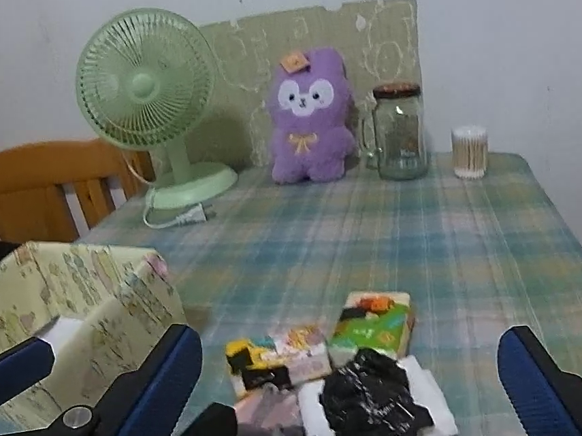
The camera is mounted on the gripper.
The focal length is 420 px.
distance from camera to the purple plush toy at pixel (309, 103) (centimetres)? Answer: 63.7 cm
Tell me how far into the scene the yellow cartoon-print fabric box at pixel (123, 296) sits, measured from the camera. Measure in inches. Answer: 10.1 in
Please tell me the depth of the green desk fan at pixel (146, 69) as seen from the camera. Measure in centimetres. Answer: 51.6 cm
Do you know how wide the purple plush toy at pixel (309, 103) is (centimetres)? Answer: 12.2 cm
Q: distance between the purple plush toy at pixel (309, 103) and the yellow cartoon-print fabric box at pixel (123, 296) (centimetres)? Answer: 45.5 cm
